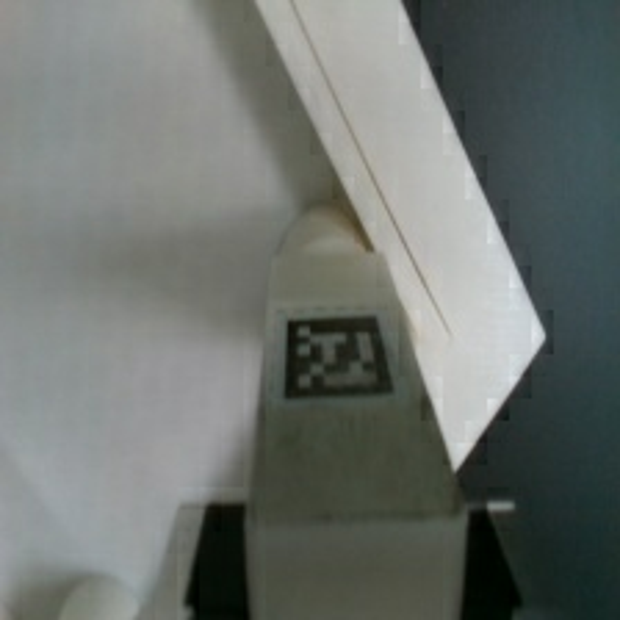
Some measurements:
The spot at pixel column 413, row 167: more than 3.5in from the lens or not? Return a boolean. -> true
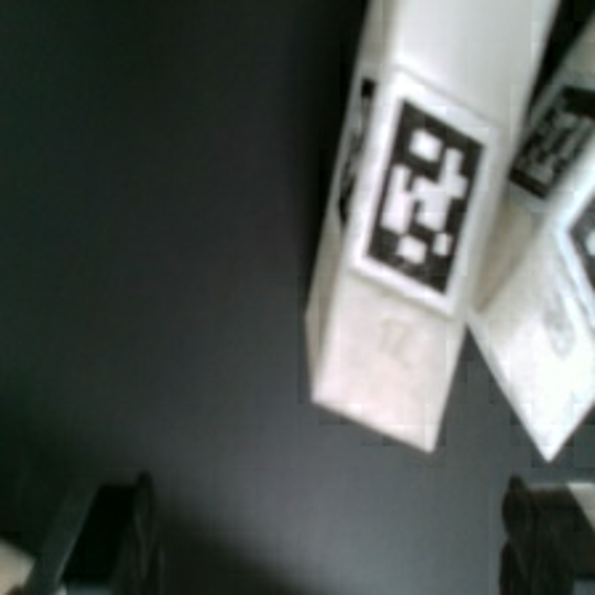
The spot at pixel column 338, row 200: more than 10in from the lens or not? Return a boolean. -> false
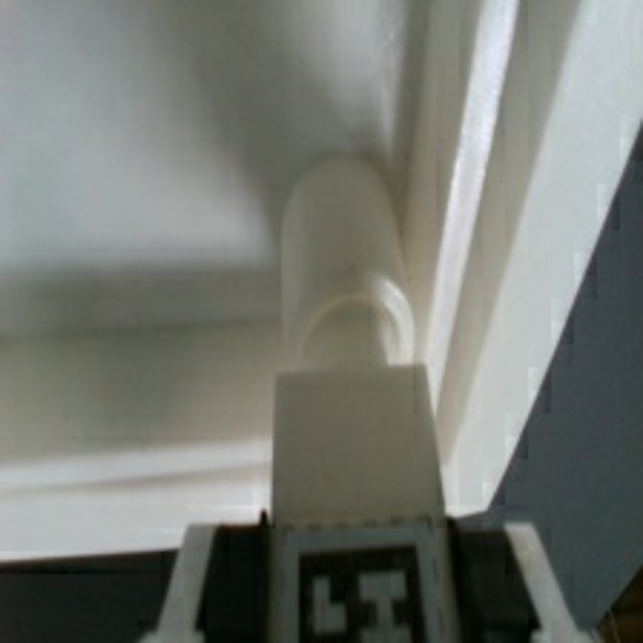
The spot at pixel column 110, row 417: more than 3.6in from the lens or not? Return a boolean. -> true
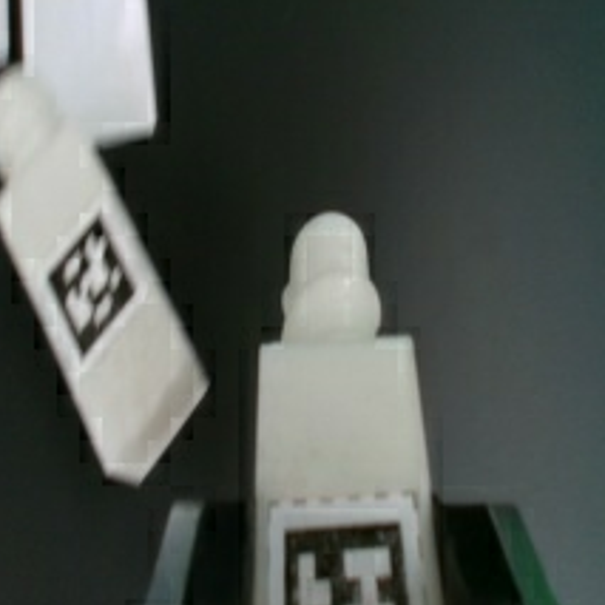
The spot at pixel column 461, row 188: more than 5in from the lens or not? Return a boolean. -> true
